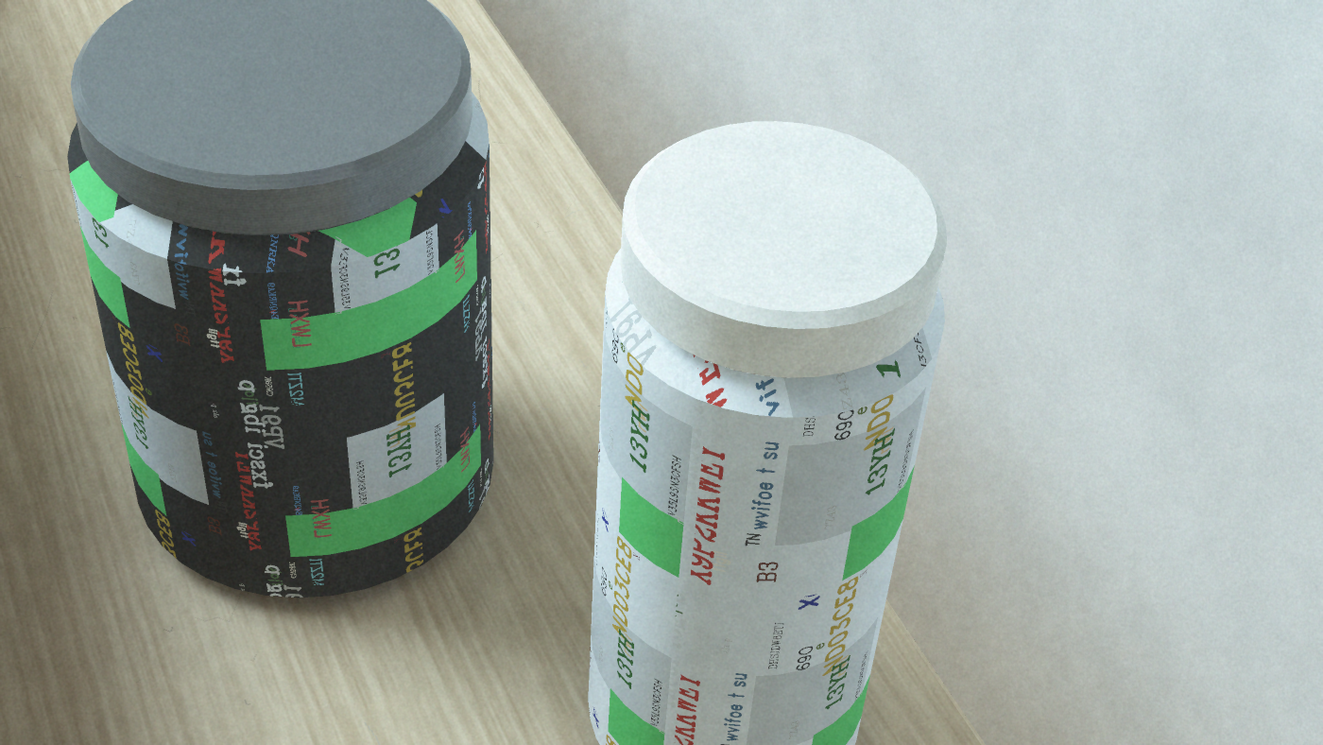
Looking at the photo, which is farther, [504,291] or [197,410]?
[504,291]

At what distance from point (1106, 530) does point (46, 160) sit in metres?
0.396

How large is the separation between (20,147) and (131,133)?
0.219 metres

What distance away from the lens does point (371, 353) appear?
0.389 m

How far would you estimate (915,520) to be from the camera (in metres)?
0.841

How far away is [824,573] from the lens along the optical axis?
1.135 feet

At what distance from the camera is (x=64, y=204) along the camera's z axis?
54.4cm

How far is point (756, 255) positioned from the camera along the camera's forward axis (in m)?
0.314

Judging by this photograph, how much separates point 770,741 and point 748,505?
2.84 inches

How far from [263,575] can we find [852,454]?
0.167 metres

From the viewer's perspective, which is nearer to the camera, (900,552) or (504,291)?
(504,291)

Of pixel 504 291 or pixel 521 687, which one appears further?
pixel 504 291

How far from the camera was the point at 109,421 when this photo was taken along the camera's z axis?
48.2 centimetres

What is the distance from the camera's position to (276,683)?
16.71 inches

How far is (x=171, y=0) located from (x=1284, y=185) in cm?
33.1

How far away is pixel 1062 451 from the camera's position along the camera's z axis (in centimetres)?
70.9

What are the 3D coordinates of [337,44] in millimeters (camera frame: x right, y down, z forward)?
(-68, -69, 390)

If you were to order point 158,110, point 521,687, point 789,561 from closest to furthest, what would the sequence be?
point 789,561
point 158,110
point 521,687

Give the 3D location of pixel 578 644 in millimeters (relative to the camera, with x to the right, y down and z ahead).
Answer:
(-19, 64, 437)

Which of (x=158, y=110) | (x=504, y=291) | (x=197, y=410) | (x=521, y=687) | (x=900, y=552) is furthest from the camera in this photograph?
(x=900, y=552)

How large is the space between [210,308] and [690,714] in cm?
12.7

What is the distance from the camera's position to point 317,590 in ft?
1.424

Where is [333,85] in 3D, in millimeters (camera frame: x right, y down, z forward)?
(-67, -59, 379)
